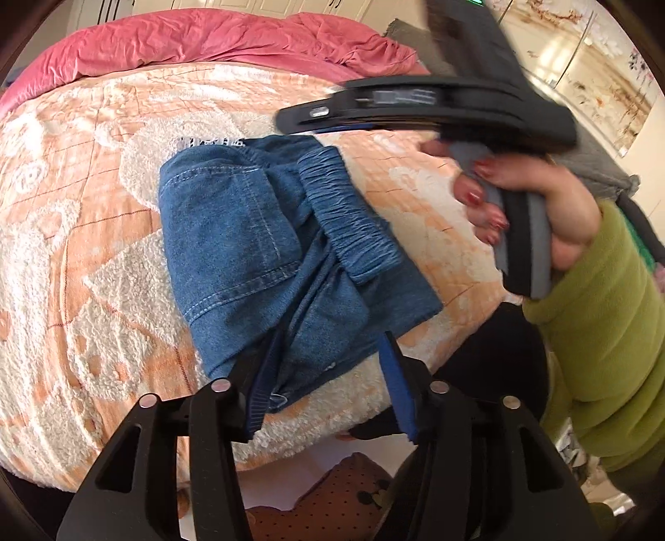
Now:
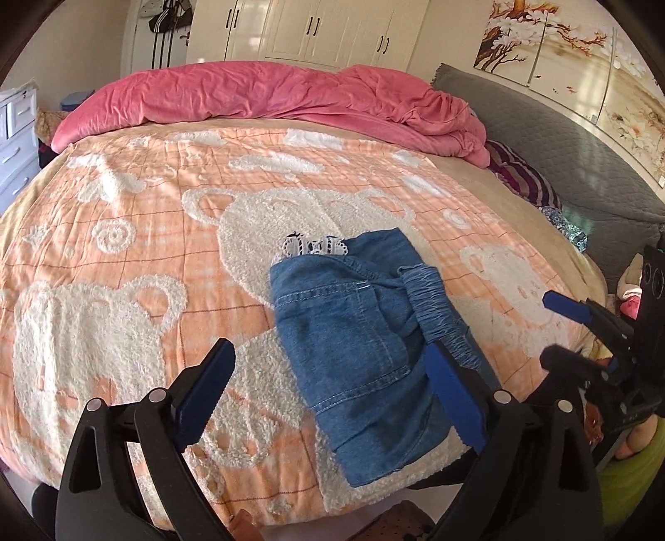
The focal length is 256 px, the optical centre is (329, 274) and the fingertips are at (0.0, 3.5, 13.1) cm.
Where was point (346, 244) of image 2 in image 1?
[246, 143]
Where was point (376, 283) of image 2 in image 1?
[270, 168]
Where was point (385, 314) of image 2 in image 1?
[275, 193]
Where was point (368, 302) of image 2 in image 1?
[255, 177]
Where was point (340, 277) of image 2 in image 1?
[229, 164]
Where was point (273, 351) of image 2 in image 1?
[152, 255]
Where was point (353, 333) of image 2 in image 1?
[233, 216]
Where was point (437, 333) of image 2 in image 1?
[333, 213]
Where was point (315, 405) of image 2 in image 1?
[186, 312]
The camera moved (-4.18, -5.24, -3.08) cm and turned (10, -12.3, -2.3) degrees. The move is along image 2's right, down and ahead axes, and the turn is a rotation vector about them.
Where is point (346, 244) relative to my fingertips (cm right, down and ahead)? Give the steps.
In image 1: (246, 143)
Lens distortion: too large to triangulate
Estimated depth: about 26.2 cm
Right of the camera = (x - centre x) * depth / focal length = (346 - 329) * 26.2 / 256 = 1.7 cm
Down from the camera = (y - centre y) * depth / focal length = (244 - 274) * 26.2 / 256 = -3.1 cm
From the fingertips = (right, down, depth) - fingertips = (1.7, -3.1, 26.2) - (0.0, 3.5, 13.1) = (1.7, -6.6, 13.1) cm
Between the fingers? no
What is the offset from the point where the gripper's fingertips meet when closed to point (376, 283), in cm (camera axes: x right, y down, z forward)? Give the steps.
In image 1: (270, 168)
Lens distortion: too large to triangulate
Estimated depth: about 22.1 cm
Right of the camera = (x - centre x) * depth / focal length = (376 - 329) * 22.1 / 256 = 4.1 cm
Down from the camera = (y - centre y) * depth / focal length = (283 - 274) * 22.1 / 256 = 0.8 cm
From the fingertips = (right, down, depth) - fingertips = (4.1, 0.8, 22.1) - (0.0, 3.5, 13.1) = (4.1, -2.7, 9.0) cm
Between the fingers? no
